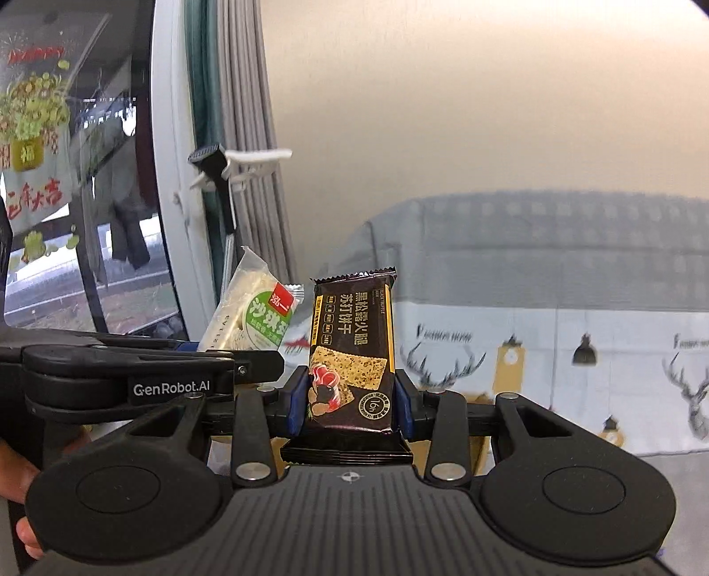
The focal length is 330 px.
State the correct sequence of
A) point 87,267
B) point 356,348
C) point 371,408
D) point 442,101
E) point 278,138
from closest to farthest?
point 371,408
point 356,348
point 442,101
point 278,138
point 87,267

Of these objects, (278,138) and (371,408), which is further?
(278,138)

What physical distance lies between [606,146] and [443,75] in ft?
1.62

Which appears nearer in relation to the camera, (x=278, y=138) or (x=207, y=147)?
(x=207, y=147)

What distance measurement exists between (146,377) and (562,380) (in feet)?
2.25

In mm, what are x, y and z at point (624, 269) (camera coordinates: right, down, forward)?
(579, -64, 535)

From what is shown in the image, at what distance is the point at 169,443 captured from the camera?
6.1 cm

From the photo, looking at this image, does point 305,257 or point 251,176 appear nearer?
point 251,176

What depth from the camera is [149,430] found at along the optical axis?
70mm

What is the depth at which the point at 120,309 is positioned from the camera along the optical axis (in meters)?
1.86

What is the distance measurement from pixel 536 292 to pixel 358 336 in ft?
2.06

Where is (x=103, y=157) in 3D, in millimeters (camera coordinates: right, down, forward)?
(-1302, -737, 1228)

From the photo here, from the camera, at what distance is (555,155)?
2.236 ft

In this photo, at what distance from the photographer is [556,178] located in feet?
2.29

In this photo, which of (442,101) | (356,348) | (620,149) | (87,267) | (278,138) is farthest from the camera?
(87,267)

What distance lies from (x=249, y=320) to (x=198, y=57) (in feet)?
3.67

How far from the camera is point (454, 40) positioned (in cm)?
70.5

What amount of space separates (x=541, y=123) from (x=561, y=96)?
10.5 cm

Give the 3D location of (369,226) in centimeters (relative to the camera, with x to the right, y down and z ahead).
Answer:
(3.9, -19.3, 85.4)

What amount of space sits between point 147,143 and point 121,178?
0.988 ft

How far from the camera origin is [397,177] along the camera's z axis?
939mm

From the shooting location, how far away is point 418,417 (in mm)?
93

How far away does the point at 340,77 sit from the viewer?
0.92 meters
